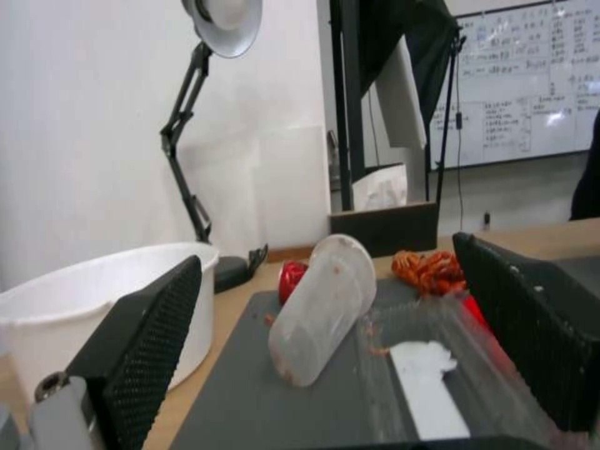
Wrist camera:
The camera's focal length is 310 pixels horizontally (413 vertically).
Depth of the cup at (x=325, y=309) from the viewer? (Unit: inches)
11.9 in
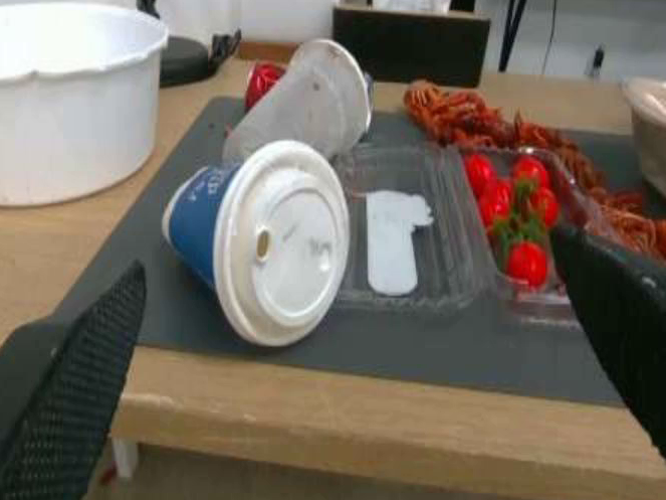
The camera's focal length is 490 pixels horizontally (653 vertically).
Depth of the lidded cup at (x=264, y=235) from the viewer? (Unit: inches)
9.9 in
